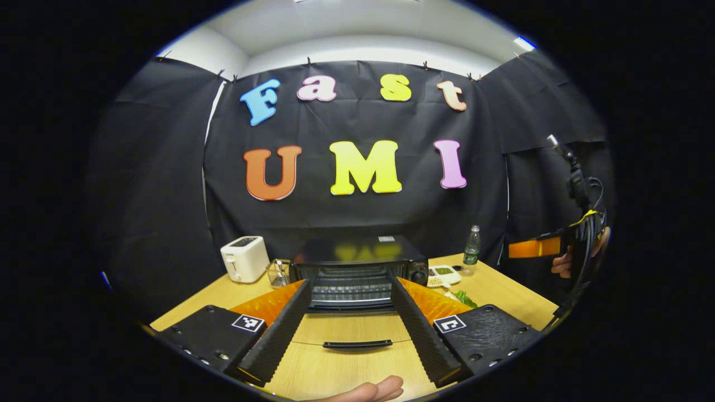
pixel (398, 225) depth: 77.2 cm.
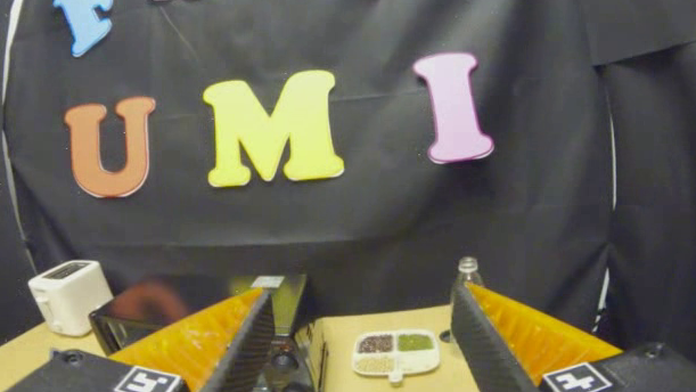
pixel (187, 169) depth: 90.3 cm.
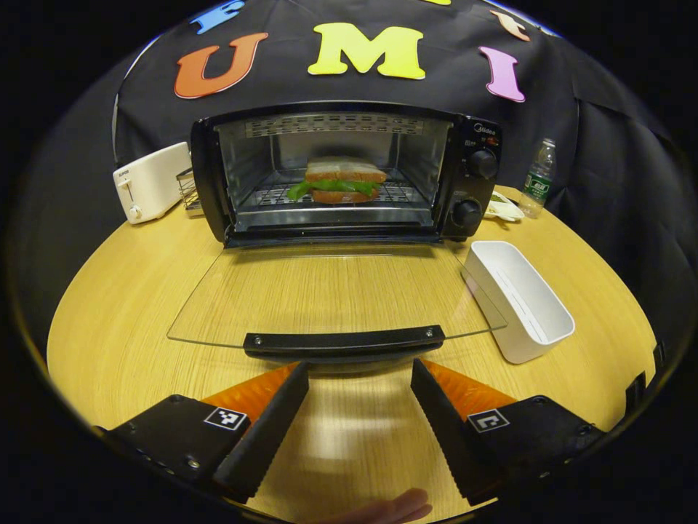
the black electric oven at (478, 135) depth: 17.5 cm.
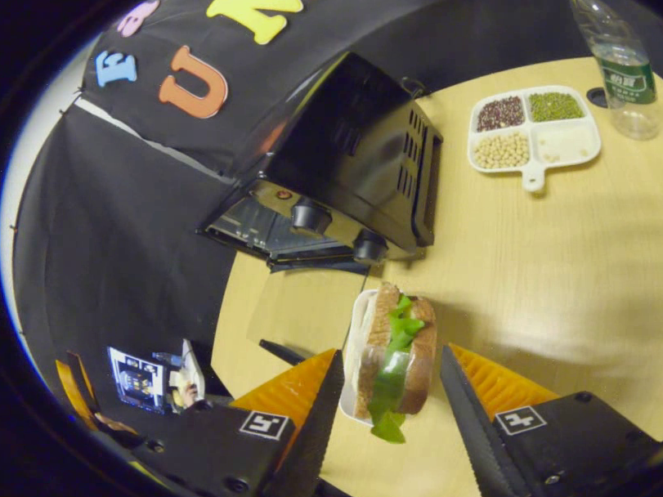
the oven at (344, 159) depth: 20.3 cm.
